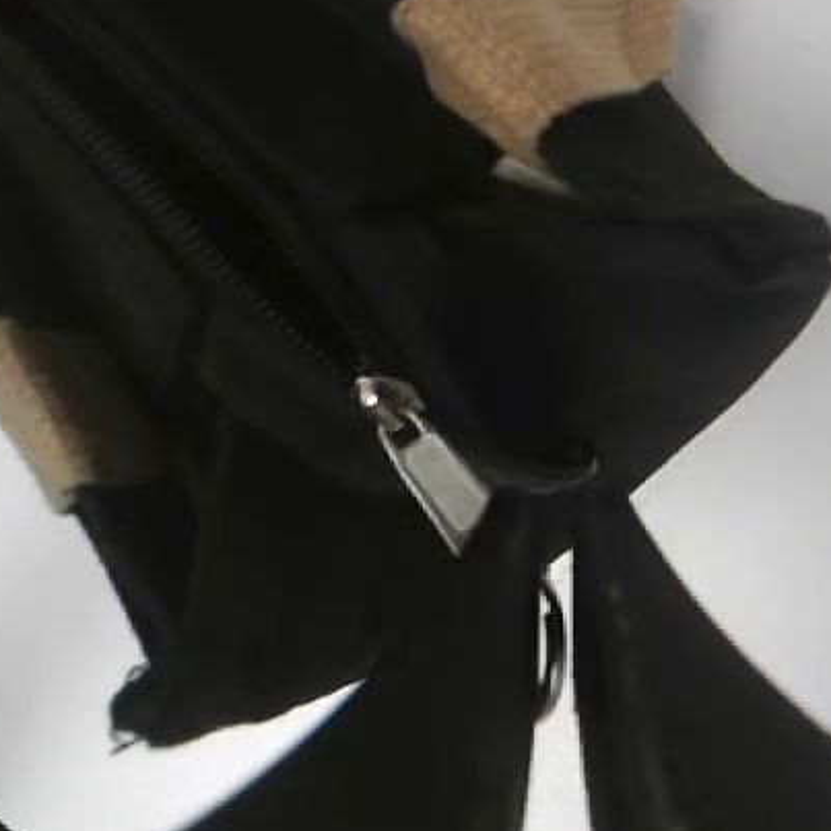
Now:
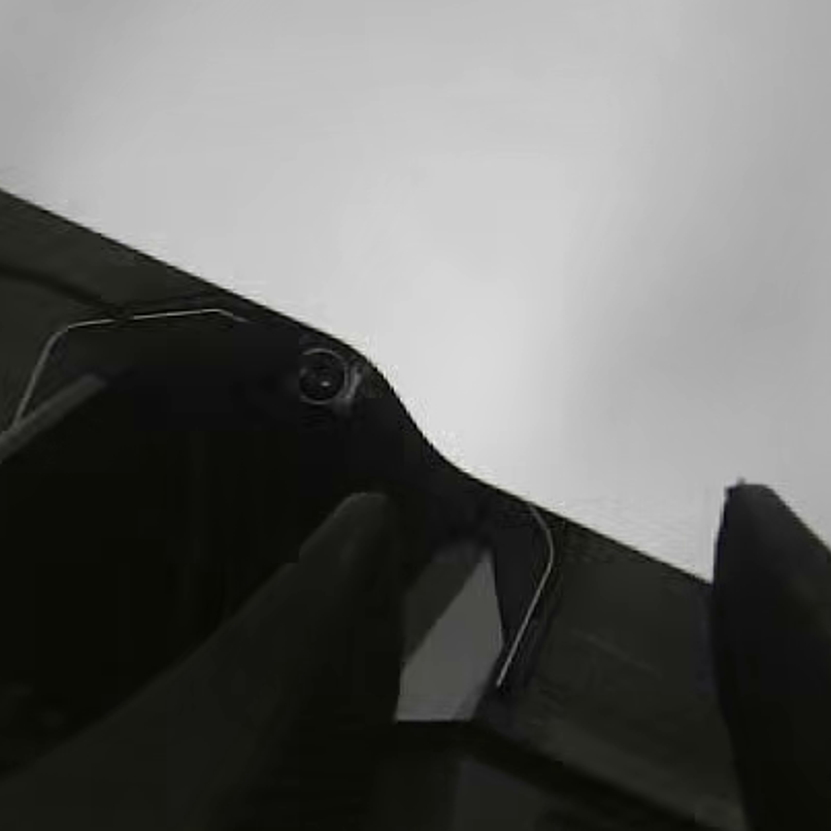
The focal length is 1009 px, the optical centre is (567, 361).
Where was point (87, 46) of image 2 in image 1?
[4, 617]
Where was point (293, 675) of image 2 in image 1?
on the gripper
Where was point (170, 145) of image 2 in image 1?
[64, 731]
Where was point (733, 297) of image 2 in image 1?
out of view
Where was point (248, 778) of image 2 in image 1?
on the gripper
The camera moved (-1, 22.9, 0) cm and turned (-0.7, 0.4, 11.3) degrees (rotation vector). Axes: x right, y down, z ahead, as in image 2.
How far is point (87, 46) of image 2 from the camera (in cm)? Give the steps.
Same point in image 1: (4, 617)
Lens distortion: small
Corrected for the turn = (4, 617) rotated by (0.7, -0.4, -11.3) degrees = (57, 711)
Disparity in y = 711 - 46 = 665 px
Pixels from centre = 711 - 361 = 350 px
Depth = (focal length × move down - pixels from centre × move ahead) / disparity = (1009 × 22.9 - 350 × 0) / 665 = (23106.1 - 0) / 665 = 23106.1 / 665 = 34.7 cm
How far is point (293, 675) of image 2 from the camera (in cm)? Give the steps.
Same point in image 1: it moves with the camera, so can't triangulate
Depth ≈ 7.9 cm
